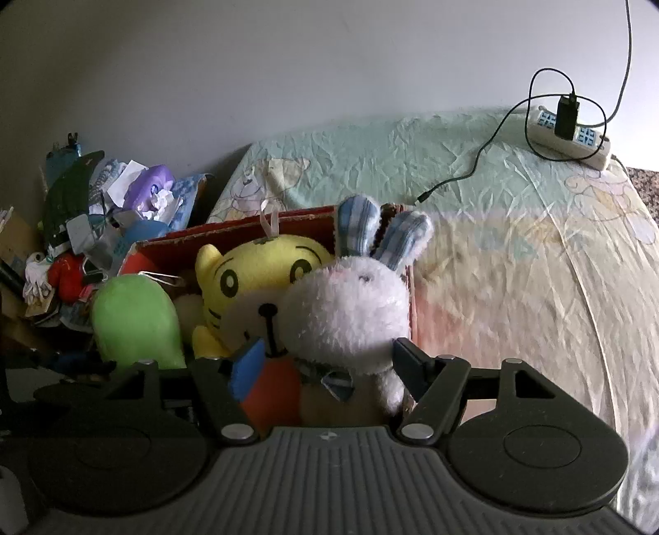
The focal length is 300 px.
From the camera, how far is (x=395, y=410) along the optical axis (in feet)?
0.483

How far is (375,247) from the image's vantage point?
20.4 centimetres

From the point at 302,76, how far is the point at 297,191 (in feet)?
0.832

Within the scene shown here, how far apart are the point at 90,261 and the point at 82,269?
4.4 centimetres

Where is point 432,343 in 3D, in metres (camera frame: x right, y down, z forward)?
(0.102, 0.076, 0.290)

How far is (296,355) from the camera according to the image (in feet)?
0.548

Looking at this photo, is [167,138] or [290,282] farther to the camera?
[167,138]

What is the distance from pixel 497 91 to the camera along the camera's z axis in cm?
47.0

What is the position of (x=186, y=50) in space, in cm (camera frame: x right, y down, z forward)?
(-30.0, -45.3, 46.9)

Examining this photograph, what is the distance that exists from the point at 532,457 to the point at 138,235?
2.129 ft

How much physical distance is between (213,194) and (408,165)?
460 millimetres

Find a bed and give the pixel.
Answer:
[515,255]

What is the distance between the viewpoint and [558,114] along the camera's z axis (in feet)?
1.146

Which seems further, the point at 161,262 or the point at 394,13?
the point at 394,13

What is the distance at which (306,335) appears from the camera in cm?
15.4

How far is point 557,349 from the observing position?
0.797 ft

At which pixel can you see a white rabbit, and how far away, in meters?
(350, 305), 0.152 meters

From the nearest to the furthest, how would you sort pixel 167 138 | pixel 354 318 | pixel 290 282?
pixel 354 318 → pixel 290 282 → pixel 167 138

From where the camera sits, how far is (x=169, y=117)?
0.608m
